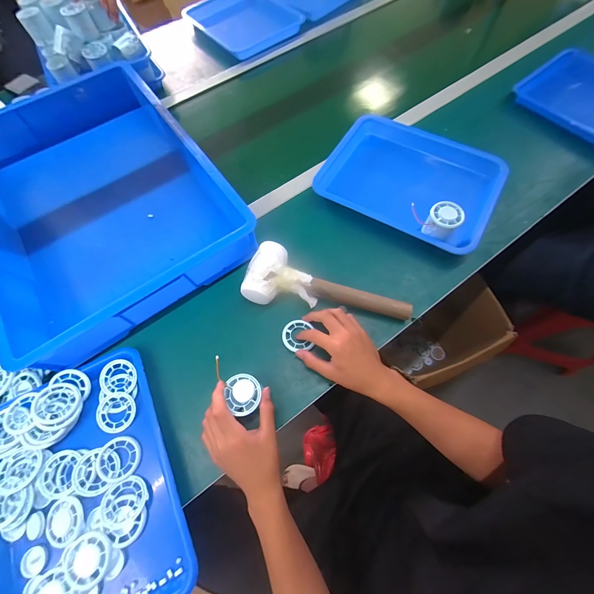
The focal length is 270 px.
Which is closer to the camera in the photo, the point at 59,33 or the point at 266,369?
the point at 266,369

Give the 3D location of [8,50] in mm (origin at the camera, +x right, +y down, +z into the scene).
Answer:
(-903, -773, 859)

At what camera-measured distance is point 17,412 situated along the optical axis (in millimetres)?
404

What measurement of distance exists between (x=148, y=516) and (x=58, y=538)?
0.378 feet

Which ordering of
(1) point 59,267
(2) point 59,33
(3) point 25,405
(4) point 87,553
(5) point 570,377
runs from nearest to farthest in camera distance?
(4) point 87,553 → (3) point 25,405 → (1) point 59,267 → (2) point 59,33 → (5) point 570,377

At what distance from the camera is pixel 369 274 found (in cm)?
49.6

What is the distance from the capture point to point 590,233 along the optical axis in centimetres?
71.9

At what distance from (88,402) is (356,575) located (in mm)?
488

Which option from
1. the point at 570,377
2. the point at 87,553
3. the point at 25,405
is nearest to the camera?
the point at 87,553

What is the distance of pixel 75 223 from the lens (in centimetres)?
56.5

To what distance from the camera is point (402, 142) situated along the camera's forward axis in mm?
627

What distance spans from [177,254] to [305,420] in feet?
2.763

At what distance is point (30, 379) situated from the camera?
1.440ft

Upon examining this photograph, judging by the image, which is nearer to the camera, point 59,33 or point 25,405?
point 25,405

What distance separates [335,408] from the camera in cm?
60.5

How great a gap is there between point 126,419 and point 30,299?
10.88 inches

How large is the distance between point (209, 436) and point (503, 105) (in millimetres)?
1005

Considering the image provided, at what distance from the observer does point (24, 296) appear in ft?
1.534

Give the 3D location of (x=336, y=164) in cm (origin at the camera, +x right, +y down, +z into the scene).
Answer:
(8.5, -28.2, 58.5)

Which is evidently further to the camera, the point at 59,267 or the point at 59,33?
the point at 59,33

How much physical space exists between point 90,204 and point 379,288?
2.048ft

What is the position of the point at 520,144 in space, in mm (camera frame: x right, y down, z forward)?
(545, -372, 671)

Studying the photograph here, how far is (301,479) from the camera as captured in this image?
2.815 feet
